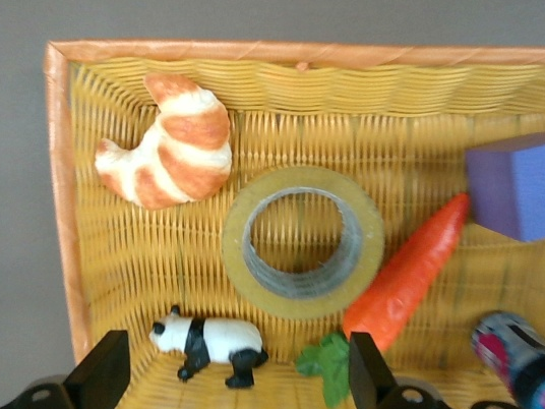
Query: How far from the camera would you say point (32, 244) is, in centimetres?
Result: 32.6cm.
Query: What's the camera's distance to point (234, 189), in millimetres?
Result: 319mm.
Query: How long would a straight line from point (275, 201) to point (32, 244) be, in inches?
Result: 8.2in.
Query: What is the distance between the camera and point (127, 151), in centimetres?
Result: 27.9cm.
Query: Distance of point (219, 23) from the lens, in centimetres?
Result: 30.0cm.
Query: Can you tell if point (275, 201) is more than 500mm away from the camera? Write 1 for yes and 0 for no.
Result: 0
